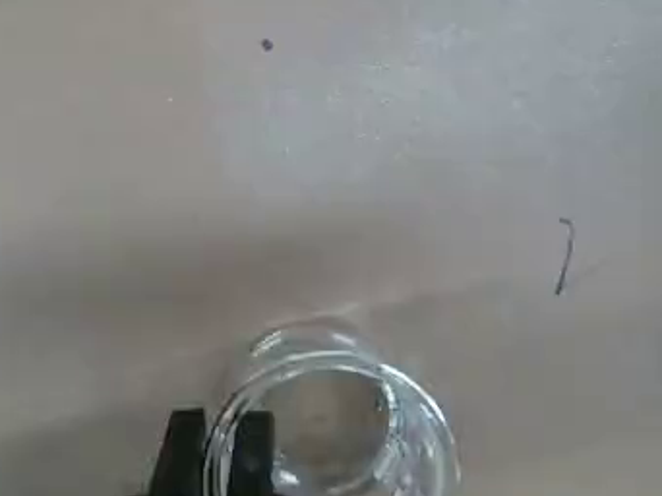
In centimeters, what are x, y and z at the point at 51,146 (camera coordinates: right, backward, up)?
(-7.7, -19.8, 2.8)

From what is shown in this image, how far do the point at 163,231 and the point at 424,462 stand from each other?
94 mm

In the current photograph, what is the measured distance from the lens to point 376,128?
0.200 m

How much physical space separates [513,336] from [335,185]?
0.062m

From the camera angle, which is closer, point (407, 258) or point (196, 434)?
point (196, 434)

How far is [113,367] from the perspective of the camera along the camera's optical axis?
0.673 ft

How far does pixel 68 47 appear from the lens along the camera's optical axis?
7.70 inches

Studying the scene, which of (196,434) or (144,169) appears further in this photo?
(144,169)

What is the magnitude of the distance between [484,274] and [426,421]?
42mm

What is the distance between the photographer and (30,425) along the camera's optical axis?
0.206 metres

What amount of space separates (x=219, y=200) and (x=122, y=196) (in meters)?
0.027

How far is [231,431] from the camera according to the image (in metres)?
0.204

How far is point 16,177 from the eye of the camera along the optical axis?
0.199 metres

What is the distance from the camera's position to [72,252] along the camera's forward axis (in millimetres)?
202

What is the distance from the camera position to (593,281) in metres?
0.205

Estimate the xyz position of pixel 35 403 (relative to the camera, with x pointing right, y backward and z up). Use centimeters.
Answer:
(-8.2, -20.6, -4.3)

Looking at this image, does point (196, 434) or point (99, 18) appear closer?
point (196, 434)
